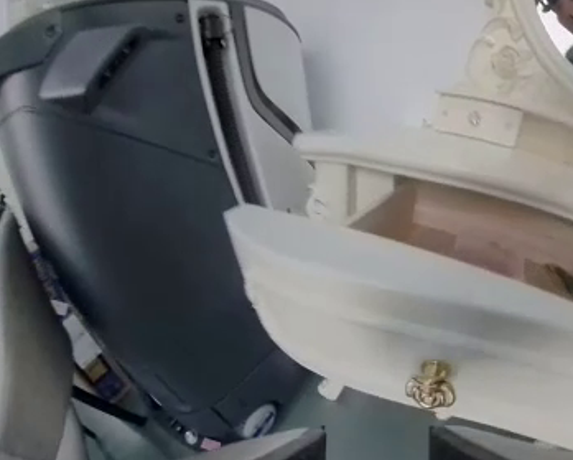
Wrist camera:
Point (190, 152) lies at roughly 17.6 inches from the camera.
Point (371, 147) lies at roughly 12.2 inches from the camera.
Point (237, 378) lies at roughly 22.2 inches from the camera.
